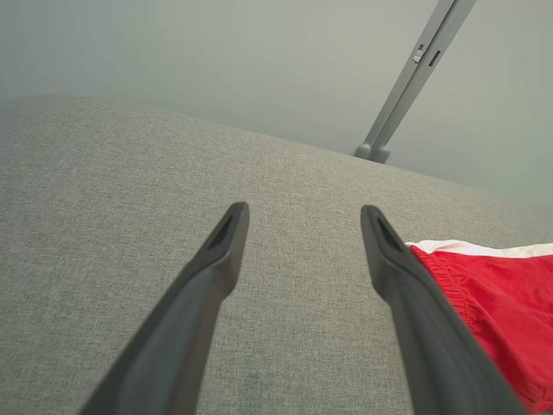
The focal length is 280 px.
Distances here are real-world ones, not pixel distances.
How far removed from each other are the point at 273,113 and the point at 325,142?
14.3 cm

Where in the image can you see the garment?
(549, 311)

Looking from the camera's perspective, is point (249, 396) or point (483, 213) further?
point (483, 213)

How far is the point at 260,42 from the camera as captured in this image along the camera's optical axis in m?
0.505

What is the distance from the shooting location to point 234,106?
59.7 cm

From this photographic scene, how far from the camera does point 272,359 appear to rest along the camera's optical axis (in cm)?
18.8

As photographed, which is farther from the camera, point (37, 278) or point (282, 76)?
point (282, 76)

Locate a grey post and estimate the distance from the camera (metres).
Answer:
(405, 91), 0.578 metres

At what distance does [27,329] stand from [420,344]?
0.209m

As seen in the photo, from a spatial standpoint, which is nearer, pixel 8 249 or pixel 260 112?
pixel 8 249

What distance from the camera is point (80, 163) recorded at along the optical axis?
261 millimetres

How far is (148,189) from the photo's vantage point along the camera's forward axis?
258mm

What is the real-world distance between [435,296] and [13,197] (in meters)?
0.290

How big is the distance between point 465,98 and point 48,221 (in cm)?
74.0

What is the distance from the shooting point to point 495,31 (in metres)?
0.487

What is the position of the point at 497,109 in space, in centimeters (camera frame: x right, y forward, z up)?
(51.0, 59.9, 22.6)

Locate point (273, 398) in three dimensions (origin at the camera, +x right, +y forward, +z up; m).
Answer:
(-0.002, 0.175, -0.117)

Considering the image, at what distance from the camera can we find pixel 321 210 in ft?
0.962

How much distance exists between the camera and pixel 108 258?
0.206 metres
